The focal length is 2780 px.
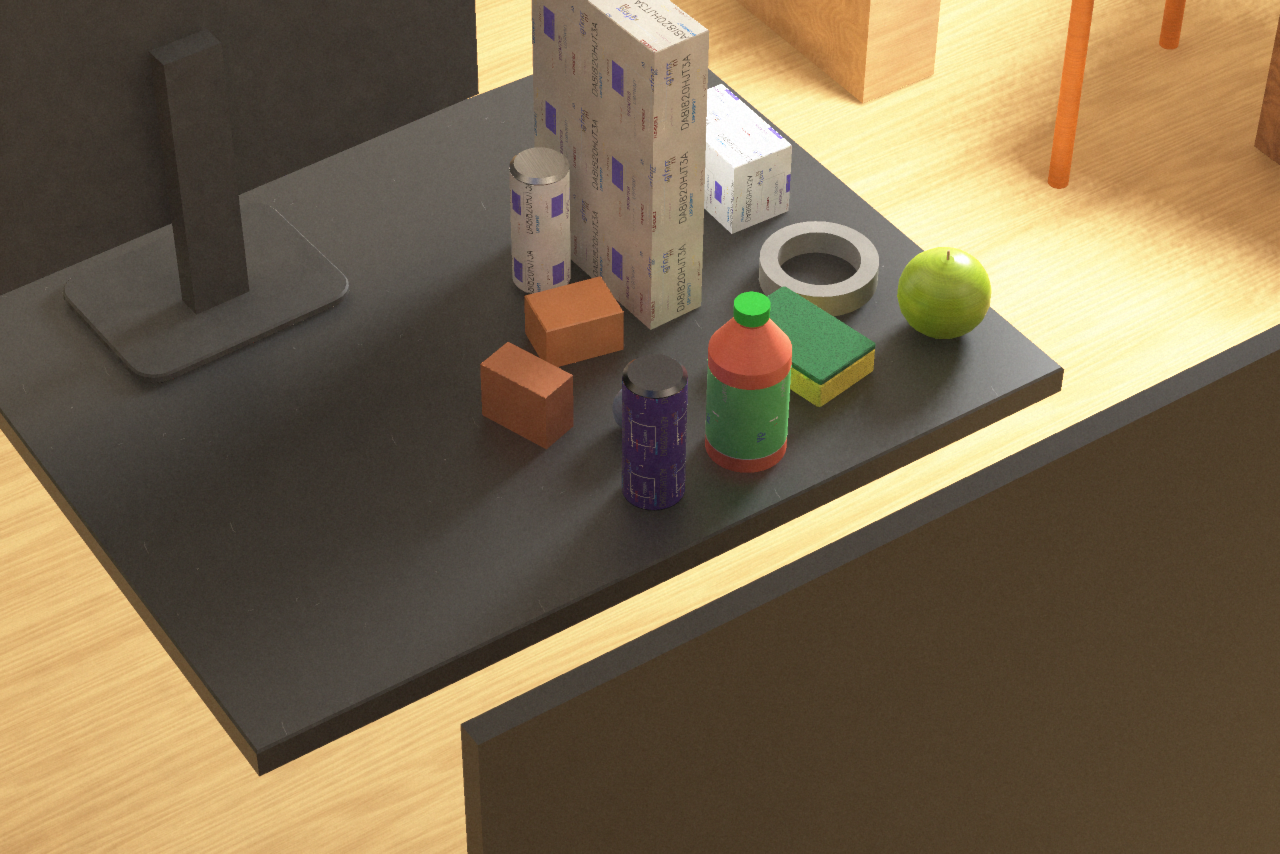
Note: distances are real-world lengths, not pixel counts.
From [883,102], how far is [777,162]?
1.344m

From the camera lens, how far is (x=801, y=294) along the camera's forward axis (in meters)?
2.491

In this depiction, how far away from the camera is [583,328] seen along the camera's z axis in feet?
7.982

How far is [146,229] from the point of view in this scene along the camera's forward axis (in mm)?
2429

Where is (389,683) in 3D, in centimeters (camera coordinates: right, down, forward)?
(-19.6, 20.0, 217.5)

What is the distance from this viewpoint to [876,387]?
7.992 feet

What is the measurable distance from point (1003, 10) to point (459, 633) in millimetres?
2098

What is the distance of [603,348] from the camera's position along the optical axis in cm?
245.8

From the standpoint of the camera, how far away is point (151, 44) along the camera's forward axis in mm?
2317

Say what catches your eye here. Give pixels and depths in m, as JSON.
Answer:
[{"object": "sponge", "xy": [820, 348], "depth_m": 2.424}]

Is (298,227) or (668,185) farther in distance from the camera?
(298,227)

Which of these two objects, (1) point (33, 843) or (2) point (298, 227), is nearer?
(2) point (298, 227)

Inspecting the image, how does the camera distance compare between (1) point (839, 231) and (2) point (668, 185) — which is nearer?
(2) point (668, 185)

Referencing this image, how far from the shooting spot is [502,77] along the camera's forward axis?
3.916 meters

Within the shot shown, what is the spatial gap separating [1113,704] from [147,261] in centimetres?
99.0

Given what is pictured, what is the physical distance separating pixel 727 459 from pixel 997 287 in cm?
130.9

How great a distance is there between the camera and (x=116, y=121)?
92.14 inches

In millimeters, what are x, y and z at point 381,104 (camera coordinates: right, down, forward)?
(-234, -292, 2519)
